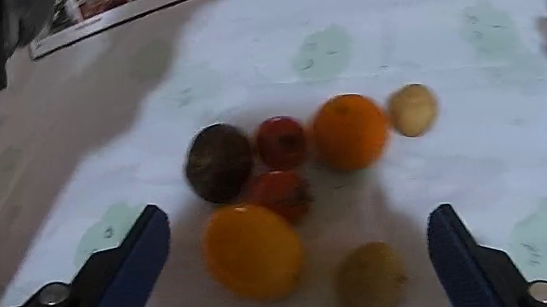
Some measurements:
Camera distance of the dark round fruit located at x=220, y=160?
195 millimetres

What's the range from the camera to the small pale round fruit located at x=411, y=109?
203 millimetres

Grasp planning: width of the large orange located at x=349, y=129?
37 millimetres

